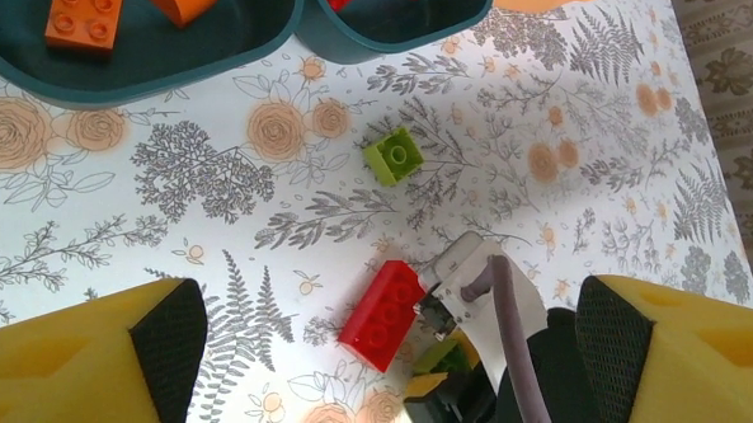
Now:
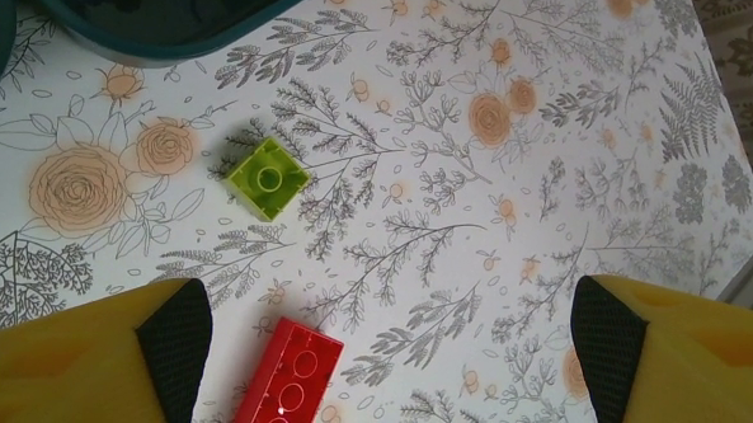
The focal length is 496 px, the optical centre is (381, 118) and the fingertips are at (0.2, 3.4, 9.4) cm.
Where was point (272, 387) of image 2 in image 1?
[376, 306]
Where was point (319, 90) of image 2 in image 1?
[430, 109]
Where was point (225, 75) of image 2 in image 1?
[373, 82]
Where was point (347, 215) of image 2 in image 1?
[437, 202]
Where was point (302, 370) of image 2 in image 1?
[401, 297]
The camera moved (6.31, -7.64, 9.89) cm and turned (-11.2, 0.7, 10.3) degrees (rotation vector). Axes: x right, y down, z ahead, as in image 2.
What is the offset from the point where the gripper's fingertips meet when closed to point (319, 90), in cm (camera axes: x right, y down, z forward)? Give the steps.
Match in image 1: (430, 109)
Lens distortion: small
Without the rotation = (430, 109) rotated by (11.2, -0.7, -10.3) degrees = (414, 3)
Shift in x = 414 - 319 = 95 px
Pixels from centre = 414 - 381 = 33 px
Depth = (focal length × move right - pixels from centre × move ahead) / shift = (496 × 6.31 - 33 × 9.89) / 95 = (3129.76 - 326.37) / 95 = 2803.39 / 95 = 29.5 cm
Right of the camera = (x - centre x) × depth / focal length = (319 - 381) × 29.5 / 496 = -3.7 cm
Down from the camera = (y - centre y) × depth / focal length = (90 - 118) × 29.5 / 496 = -1.7 cm
Offset = (right, down, depth) - fingertips = (-3.7, -1.7, 29.5) - (0.2, 3.4, 9.4) = (-3.9, -5.1, 20.1) cm
Between the fingers? no
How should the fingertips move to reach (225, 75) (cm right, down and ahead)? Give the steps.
Match in image 1: (373, 82)
Lens distortion: small
Without the rotation = (373, 82) rotated by (11.2, -0.7, -10.3) degrees = (351, -15)
Shift in x = 351 - 225 = 126 px
Pixels from centre = 351 - 381 = -30 px
Depth = (focal length × move right - pixels from centre × move ahead) / shift = (496 × 6.31 - (-30) × 9.89) / 126 = (3129.76 - (-296.7)) / 126 = 3426.46 / 126 = 27.2 cm
Right of the camera = (x - centre x) × depth / focal length = (225 - 381) × 27.2 / 496 = -8.6 cm
Down from the camera = (y - centre y) × depth / focal length = (75 - 118) × 27.2 / 496 = -2.4 cm
Offset = (right, down, depth) - fingertips = (-8.6, -2.4, 27.2) - (0.2, 3.4, 9.4) = (-8.8, -5.8, 17.8) cm
Between the fingers? no
